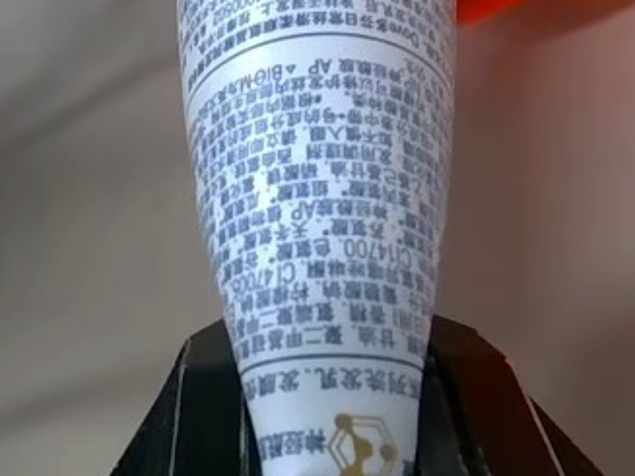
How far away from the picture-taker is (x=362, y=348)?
0.07 m

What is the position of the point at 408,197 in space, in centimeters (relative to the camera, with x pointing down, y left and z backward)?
(-0.4, -0.8, -7.1)

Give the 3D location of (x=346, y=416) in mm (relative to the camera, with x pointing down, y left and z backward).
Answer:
(15, -2, -64)

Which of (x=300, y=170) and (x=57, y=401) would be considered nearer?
(x=300, y=170)

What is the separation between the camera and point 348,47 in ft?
0.25

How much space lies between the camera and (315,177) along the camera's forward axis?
0.226 feet

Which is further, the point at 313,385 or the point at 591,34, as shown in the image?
the point at 591,34

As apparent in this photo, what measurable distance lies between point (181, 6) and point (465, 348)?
0.05m

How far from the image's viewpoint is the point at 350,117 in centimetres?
7.1

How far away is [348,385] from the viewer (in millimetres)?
64

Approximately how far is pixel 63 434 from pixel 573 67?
0.387 ft

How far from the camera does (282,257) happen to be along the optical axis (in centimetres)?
6.7

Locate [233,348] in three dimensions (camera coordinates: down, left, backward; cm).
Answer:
(1.1, 0.8, -7.7)

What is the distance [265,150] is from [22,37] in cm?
17.6

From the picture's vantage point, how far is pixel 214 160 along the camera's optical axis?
0.07 m

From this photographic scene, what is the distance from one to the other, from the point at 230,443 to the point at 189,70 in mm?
41

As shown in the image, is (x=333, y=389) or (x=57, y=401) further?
(x=57, y=401)

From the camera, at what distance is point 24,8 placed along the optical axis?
22.7 centimetres

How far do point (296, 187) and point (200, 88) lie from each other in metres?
0.02

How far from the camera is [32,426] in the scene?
146 mm
